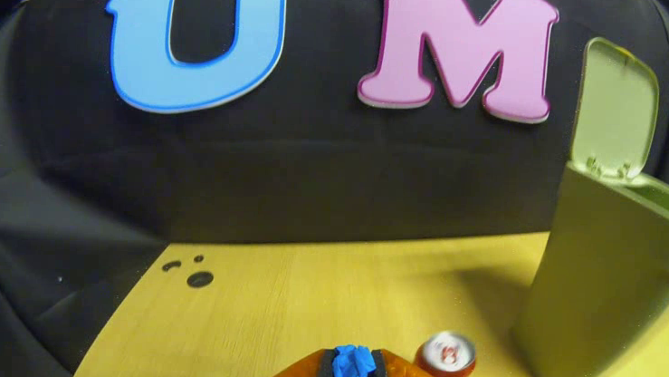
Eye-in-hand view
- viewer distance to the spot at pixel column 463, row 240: 59 centimeters
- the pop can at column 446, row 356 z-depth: 21 centimeters
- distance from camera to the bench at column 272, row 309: 41 centimeters
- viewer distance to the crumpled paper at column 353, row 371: 11 centimeters
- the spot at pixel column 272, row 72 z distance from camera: 39 centimeters
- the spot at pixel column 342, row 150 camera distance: 46 centimeters
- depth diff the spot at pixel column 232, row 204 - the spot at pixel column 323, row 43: 13 centimeters
